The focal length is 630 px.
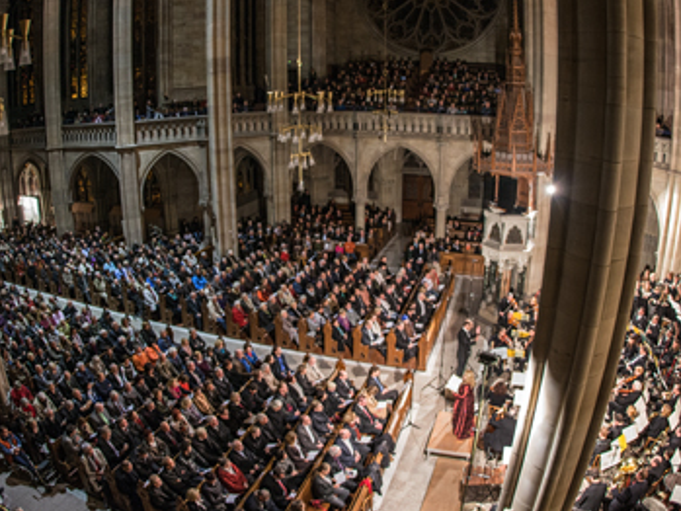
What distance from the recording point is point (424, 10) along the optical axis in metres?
28.9

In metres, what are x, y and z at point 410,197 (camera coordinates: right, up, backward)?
(3.33, 2.77, -29.87)

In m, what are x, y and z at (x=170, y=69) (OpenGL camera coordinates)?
(-6.95, 7.64, -25.29)

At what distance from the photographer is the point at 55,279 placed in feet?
60.2

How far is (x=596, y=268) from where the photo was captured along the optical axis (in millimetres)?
6009

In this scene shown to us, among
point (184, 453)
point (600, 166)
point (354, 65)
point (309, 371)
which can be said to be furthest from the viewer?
point (354, 65)

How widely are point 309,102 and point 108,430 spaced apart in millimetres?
17232

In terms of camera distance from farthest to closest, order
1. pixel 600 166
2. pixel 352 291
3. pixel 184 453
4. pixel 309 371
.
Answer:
1. pixel 352 291
2. pixel 309 371
3. pixel 184 453
4. pixel 600 166

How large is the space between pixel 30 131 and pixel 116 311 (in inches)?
451

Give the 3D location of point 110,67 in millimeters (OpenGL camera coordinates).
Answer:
(-9578, 7841, -25658)

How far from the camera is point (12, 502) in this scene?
34.3 ft

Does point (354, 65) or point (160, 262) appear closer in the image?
point (160, 262)

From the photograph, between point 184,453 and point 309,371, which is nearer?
point 184,453

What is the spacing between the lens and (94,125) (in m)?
22.8

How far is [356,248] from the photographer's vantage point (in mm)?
21789

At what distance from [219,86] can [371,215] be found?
8.84m

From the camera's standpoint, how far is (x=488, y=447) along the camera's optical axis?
420 inches

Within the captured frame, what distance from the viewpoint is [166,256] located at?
19315 mm

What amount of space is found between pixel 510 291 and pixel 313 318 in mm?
7093

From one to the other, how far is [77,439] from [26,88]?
2159 centimetres

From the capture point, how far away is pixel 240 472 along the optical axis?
32.3 feet

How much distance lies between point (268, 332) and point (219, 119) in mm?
8083
